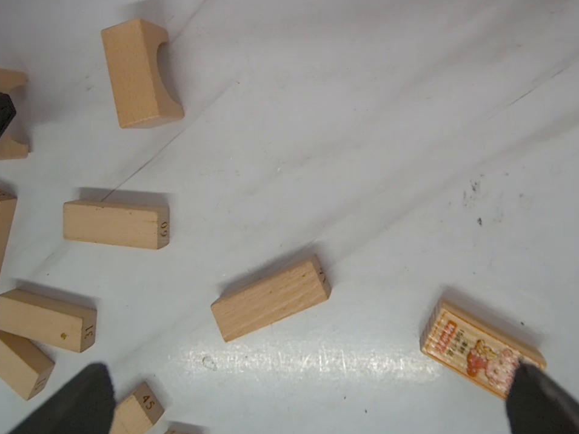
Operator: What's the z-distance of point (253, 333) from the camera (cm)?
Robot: Its depth is about 28.8 centimeters.
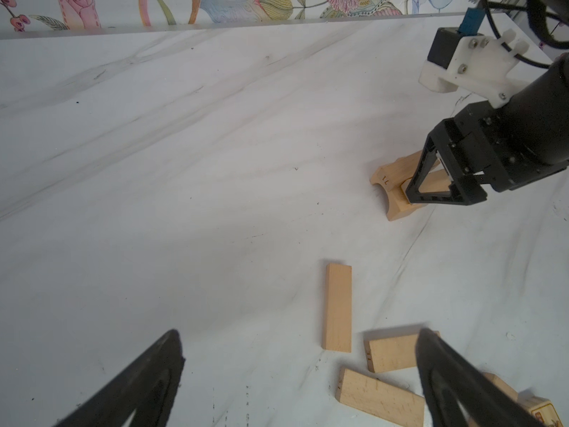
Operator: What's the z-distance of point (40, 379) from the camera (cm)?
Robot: Its depth is about 21.2 centimeters.
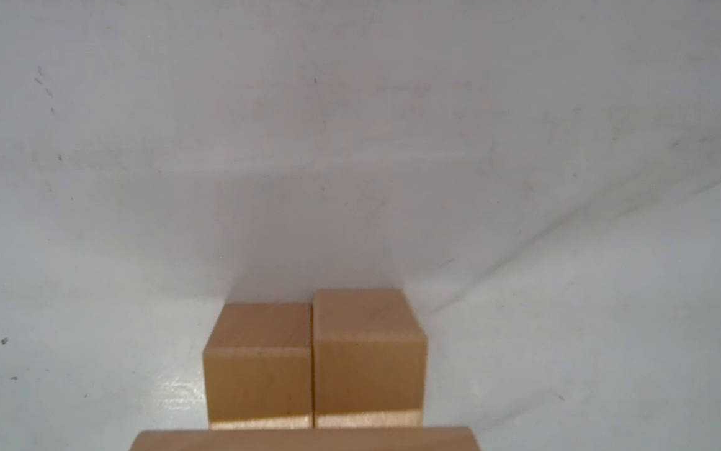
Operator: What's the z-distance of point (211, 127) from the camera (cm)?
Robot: Its depth is about 11.9 centimeters.
